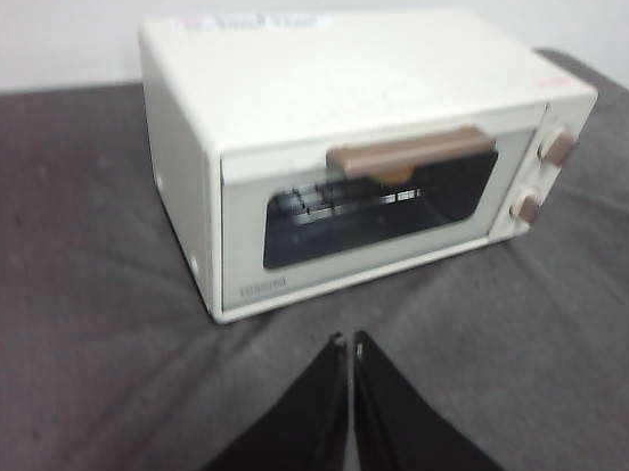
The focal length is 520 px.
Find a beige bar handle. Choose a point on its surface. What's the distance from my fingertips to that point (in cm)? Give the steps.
Where the fingertips would meet: at (355, 347), depth ≈ 12.3 cm
Beige bar handle: at (377, 159), depth ≈ 34.8 cm
Ahead = object depth - fingertip depth = 34.8 - 12.3 = 22.5 cm
Right of the fingertips ≈ 1.6 cm
Down from the fingertips ≈ -7.3 cm
Distance = sqrt(ahead^2 + right^2 + down^2) = sqrt(22.5^2 + 1.6^2 + (-7.3)^2) = 23.7 cm
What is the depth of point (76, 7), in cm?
66.5
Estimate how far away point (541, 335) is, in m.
0.510
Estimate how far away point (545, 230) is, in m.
0.638
